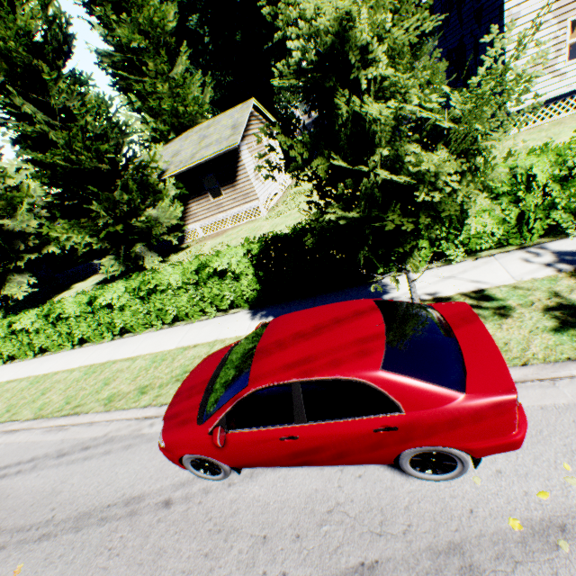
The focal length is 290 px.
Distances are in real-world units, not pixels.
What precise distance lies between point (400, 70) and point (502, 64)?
573 inches

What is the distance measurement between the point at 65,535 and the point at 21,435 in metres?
4.45

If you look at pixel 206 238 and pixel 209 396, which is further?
pixel 206 238

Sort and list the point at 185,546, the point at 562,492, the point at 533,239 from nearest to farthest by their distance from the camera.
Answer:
the point at 562,492 → the point at 185,546 → the point at 533,239

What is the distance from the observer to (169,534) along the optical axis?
152 inches

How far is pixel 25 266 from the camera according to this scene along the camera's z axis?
1991cm

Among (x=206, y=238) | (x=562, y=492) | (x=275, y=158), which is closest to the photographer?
(x=562, y=492)

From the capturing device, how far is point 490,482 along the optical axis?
3.08 m

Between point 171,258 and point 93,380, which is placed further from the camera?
point 171,258

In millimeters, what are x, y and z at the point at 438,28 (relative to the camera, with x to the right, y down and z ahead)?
(9888, -17031, 18891)

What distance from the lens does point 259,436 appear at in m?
3.47

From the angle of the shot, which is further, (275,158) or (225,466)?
(275,158)

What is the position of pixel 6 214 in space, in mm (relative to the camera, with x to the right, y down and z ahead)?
(-18082, -4716, 18516)

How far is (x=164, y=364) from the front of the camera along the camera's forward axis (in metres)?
7.42

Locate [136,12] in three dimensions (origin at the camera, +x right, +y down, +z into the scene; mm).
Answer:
(-10136, -18438, 19250)

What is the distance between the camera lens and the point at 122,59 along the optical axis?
2050 centimetres

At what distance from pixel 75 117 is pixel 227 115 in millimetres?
9001

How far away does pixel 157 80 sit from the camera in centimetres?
1977

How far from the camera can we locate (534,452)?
317 cm

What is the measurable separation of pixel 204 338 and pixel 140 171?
495 inches

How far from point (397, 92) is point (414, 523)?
464 cm

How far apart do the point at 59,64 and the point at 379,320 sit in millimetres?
19222

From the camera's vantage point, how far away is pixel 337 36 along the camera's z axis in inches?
107
